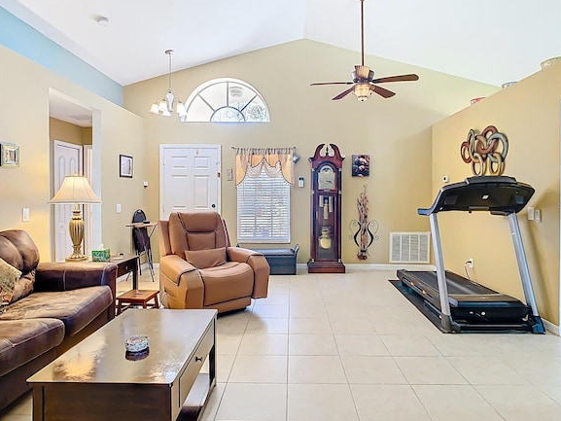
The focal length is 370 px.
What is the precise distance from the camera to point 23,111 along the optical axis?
3.56 meters

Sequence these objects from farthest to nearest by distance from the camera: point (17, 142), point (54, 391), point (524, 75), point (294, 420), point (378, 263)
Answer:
point (378, 263)
point (524, 75)
point (17, 142)
point (294, 420)
point (54, 391)

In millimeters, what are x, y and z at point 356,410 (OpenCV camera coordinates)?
(450, 1187, 2190)

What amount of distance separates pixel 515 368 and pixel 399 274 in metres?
2.59

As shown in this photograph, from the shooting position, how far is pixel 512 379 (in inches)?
101

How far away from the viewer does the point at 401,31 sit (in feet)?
16.8

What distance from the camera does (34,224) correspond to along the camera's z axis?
3.74 meters

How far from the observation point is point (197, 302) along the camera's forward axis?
3.56m

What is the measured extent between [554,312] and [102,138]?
5.60 metres

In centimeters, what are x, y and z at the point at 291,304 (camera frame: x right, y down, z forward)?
(13, 111, 435)

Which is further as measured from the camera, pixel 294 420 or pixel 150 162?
pixel 150 162

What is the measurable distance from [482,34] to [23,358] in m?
5.56

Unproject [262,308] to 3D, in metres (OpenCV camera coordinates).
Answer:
(-0.21, 1.12, 4.20)

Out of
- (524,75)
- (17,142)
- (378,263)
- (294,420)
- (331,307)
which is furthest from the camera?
(378,263)

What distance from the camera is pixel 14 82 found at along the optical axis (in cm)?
342

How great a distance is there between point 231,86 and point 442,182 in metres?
3.90

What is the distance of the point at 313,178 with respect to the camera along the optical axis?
20.1 ft

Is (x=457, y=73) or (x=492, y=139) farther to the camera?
(x=457, y=73)

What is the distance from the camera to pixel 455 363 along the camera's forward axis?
2.81 m

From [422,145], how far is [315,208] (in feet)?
7.09

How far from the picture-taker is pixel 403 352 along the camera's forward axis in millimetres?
3018

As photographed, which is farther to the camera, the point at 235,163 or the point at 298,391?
the point at 235,163

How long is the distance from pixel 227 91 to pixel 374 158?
2.82 m
